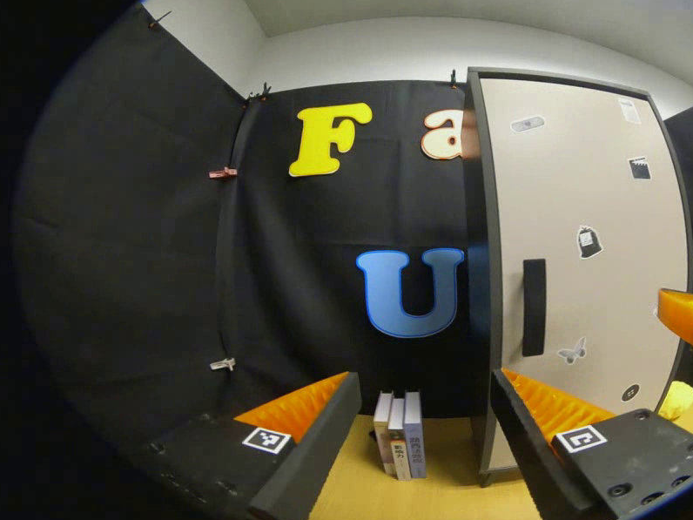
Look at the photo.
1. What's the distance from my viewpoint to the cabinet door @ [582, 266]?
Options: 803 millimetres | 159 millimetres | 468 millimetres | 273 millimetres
273 millimetres
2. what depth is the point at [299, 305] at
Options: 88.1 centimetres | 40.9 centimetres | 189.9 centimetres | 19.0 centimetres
88.1 centimetres
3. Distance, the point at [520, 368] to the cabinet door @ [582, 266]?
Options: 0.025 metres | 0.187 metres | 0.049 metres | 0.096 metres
0.187 metres
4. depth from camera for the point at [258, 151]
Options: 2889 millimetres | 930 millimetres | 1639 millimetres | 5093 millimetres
930 millimetres
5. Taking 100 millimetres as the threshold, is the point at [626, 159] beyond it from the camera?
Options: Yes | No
Yes
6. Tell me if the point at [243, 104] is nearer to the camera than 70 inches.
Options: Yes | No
Yes
